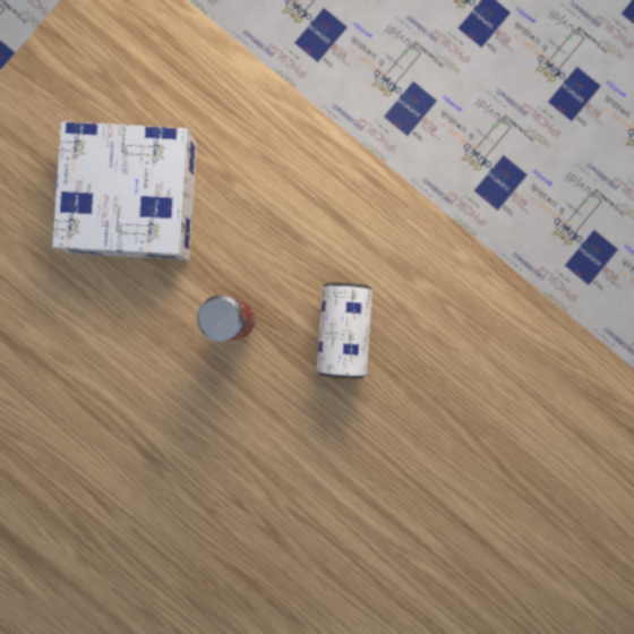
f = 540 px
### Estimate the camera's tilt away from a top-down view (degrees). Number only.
1

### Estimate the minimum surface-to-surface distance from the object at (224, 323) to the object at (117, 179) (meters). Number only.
0.080

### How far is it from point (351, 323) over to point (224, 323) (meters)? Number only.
0.164

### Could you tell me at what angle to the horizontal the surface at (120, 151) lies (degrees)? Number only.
0

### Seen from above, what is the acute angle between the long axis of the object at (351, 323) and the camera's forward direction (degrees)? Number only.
3

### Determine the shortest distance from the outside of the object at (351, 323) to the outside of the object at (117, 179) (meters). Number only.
0.189

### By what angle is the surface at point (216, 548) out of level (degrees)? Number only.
0

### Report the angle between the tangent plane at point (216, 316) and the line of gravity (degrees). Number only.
90

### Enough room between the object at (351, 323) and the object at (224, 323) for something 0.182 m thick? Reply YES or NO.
NO.

